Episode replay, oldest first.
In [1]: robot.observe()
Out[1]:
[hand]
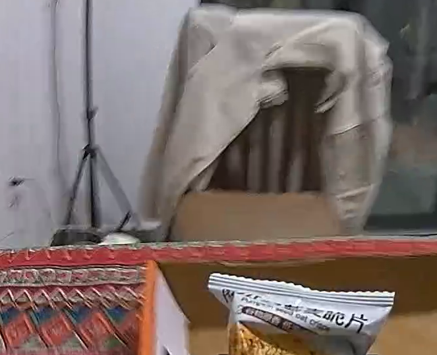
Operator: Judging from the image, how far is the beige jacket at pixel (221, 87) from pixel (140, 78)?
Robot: 0.633 m.
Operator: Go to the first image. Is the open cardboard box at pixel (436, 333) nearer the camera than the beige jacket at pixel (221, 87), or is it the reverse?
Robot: The open cardboard box.
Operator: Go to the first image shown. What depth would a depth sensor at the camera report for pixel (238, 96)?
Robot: 1.103 m.
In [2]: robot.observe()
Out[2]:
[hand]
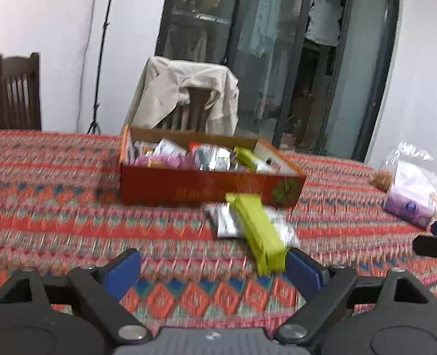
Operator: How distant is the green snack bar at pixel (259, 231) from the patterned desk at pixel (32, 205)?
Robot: 0.327 m.
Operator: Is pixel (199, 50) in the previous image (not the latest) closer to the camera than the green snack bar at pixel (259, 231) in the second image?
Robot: No.
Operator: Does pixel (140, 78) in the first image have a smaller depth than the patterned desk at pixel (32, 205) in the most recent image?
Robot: No.
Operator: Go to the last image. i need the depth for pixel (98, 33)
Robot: 1.462 m.
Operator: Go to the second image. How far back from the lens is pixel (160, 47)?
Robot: 1.821 m.
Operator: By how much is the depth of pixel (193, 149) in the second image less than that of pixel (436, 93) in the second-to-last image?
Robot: 1.545 m.
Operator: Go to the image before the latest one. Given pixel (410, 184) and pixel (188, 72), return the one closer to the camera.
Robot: Pixel (188, 72).
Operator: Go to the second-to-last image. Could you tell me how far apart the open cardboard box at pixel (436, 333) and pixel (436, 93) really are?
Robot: 1.942 m.
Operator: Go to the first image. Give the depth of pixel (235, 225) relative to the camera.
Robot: 1.036 m.
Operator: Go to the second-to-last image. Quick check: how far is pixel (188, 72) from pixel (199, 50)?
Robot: 0.055 m.
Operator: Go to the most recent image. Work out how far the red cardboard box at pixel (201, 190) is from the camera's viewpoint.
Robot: 0.428 m.
